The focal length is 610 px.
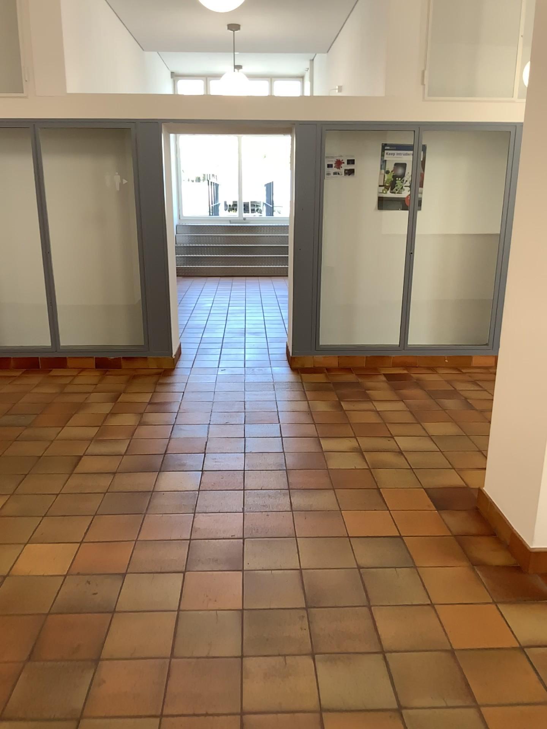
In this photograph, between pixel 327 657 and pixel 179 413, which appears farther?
pixel 179 413

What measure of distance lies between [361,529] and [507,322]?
1.21 metres

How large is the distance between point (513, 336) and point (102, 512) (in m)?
2.18

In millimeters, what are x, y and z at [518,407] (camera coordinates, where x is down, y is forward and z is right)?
(228, 2719, 1105)

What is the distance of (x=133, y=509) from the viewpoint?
3.12 metres

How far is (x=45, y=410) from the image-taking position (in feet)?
14.8

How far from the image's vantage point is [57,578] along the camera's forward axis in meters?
2.56

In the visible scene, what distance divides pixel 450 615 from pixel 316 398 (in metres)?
2.57

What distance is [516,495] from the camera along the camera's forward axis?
9.10 ft

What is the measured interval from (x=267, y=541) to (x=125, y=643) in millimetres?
845

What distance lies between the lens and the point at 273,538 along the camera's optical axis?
2871mm

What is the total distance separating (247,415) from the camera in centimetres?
446

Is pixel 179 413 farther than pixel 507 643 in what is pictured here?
Yes

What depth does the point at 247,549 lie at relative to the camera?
2.78m

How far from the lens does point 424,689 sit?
79.1 inches

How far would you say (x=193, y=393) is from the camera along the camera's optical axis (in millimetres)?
4938

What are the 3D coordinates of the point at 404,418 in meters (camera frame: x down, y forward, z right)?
(0.45, 4.39, 0.96)

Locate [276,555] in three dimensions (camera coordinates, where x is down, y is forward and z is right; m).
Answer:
(0.90, 2.74, 0.02)

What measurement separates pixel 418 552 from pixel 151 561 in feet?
3.96

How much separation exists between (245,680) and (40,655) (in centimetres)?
74
